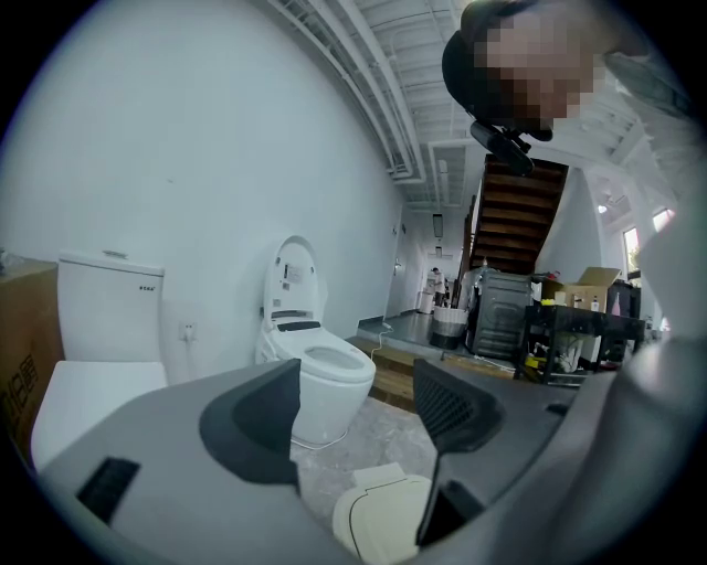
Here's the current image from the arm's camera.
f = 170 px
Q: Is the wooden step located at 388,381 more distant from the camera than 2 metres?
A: nope
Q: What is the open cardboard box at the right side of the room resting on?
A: The open cardboard box is on top of a black cart.
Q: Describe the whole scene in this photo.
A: A wide fisheye view from between two dark gripper jaws shows a large white room with toilets along a plain wall, one of them with its lid raised. Farther back are a brown staircase, a black cart loaded with items and a corridor under exposed ceiling pipes. A person with a blurred face and a dark cap leans in at the top right.
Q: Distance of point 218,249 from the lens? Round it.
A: Its depth is about 0.6 metres.
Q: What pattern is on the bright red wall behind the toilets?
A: The wall behind the toilets is not red or patterned; it is plain white.
